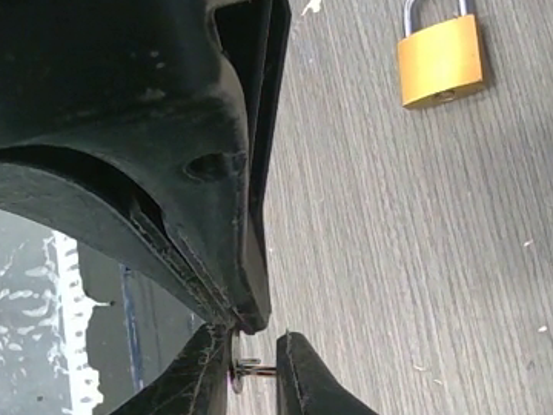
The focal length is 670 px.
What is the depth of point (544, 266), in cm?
26.4
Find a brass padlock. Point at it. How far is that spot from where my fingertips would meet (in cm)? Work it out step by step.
Where the fingertips would meet: at (251, 339), depth ≈ 14.9 cm
Brass padlock: at (440, 53), depth ≈ 28.2 cm
Forward = object depth - fingertip depth = 28.2 - 14.9 = 13.3 cm
Right of the fingertips ≈ 7.8 cm
Down from the fingertips ≈ -10.7 cm
Straight-line distance = sqrt(forward^2 + right^2 + down^2) = sqrt(13.3^2 + 7.8^2 + (-10.7)^2) = 18.8 cm
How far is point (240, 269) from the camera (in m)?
0.137
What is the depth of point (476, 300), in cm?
28.0
